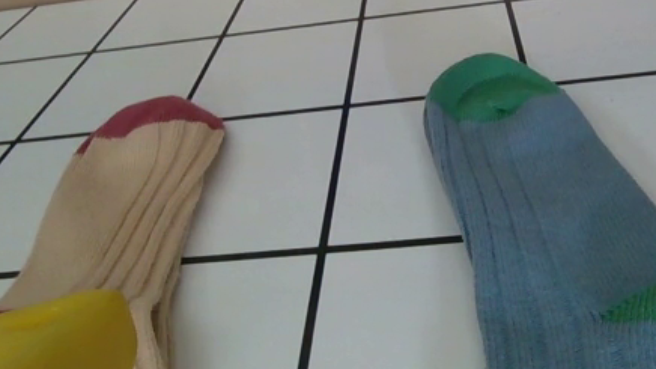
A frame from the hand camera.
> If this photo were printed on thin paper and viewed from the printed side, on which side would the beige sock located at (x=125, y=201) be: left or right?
left
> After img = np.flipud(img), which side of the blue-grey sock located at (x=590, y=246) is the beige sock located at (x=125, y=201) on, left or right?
left
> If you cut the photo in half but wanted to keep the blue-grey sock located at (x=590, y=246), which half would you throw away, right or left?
left
